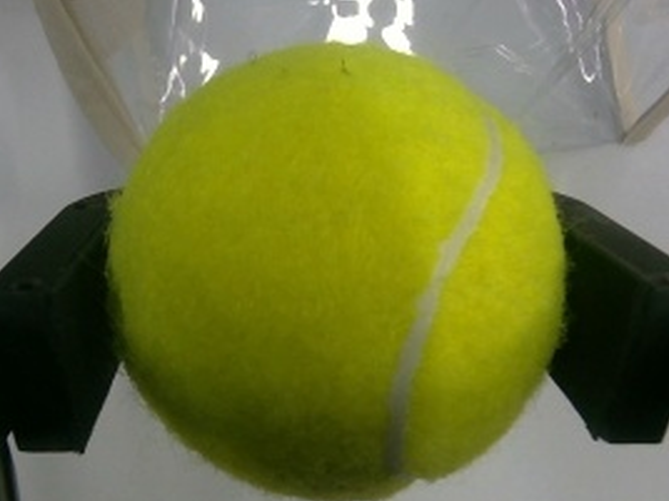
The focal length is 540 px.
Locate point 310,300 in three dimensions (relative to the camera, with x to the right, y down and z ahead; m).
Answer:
(-0.003, 0.006, 0.062)

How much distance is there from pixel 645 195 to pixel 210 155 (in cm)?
29.0

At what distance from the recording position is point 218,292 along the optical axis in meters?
0.063

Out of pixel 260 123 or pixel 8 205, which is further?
pixel 8 205

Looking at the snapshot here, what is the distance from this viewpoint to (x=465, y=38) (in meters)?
0.292

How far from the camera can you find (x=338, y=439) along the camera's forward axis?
0.065 m

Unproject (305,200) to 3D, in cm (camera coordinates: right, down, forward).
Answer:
(-0.4, -0.6, 6.4)

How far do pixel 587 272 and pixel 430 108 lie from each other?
0.124ft

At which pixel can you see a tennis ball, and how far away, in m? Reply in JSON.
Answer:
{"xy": [335, 270], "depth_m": 0.062}

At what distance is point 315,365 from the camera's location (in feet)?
0.203

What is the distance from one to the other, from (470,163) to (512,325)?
0.069ft

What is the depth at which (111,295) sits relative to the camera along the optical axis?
7.8 centimetres

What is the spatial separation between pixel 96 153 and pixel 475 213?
251mm

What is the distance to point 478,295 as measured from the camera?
67 millimetres

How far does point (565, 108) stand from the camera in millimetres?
295

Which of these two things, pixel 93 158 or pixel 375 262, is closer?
pixel 375 262

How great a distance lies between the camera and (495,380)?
0.070 metres
